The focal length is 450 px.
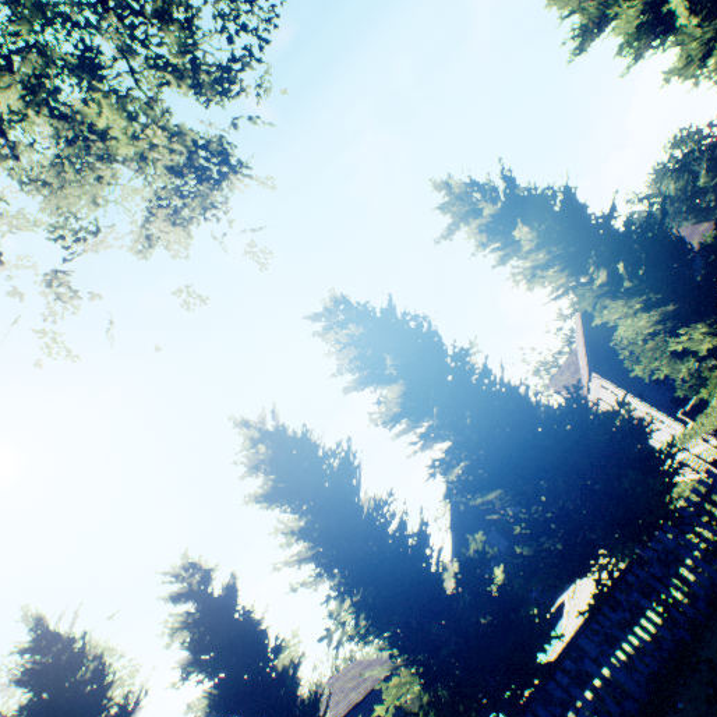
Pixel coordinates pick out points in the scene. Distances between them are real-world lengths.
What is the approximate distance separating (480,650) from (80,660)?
43.8 ft

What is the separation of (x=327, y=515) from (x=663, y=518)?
8.12 meters

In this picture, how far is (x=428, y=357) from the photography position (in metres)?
13.5

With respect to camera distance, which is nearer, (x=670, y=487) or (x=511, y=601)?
(x=670, y=487)

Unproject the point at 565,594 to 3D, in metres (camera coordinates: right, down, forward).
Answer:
(12.91, 14.63, 28.92)

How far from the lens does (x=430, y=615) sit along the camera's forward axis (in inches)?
474

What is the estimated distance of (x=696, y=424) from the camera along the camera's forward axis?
27.2m

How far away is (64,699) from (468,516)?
99.2ft

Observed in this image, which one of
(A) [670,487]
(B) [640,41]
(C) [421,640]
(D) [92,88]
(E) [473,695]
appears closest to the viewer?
(D) [92,88]

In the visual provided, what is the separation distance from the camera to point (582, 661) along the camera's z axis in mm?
8715

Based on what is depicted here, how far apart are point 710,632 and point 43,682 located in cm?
1930

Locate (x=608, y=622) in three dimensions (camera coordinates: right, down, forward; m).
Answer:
(4.68, 4.91, 8.71)

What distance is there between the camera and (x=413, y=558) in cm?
1217

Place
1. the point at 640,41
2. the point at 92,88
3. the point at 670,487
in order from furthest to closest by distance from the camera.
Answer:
the point at 640,41
the point at 670,487
the point at 92,88

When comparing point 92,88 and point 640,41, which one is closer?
point 92,88

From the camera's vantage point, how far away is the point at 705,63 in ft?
49.3

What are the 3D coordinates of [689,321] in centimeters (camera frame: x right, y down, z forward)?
(953, -110, 1285)

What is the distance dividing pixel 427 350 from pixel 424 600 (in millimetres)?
6741

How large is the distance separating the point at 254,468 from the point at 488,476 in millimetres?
8126

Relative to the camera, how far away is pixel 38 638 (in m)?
15.8

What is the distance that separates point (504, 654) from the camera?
10.5 m

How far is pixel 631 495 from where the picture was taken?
9.30 meters

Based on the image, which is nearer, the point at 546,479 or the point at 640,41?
the point at 546,479
